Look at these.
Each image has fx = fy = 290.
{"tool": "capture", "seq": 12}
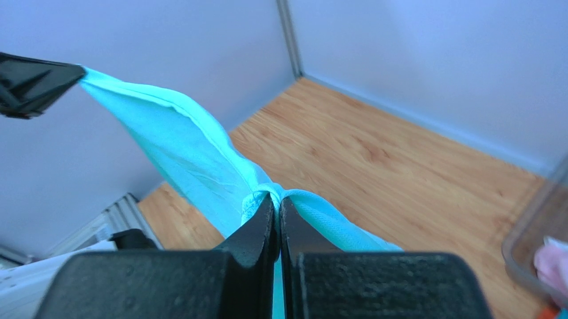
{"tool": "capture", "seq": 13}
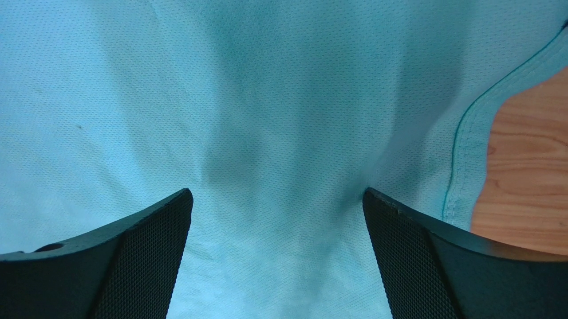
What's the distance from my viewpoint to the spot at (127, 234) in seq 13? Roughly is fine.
9 cm
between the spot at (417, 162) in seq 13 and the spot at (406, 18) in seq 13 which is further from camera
The spot at (417, 162) in seq 13
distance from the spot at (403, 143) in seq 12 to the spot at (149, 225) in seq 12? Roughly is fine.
72 cm
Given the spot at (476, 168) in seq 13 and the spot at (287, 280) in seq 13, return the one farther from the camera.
The spot at (287, 280) in seq 13
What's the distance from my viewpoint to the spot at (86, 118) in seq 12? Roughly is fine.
71 cm
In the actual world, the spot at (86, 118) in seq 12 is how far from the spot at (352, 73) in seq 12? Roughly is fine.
75 cm
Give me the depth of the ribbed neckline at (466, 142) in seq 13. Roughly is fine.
13 cm
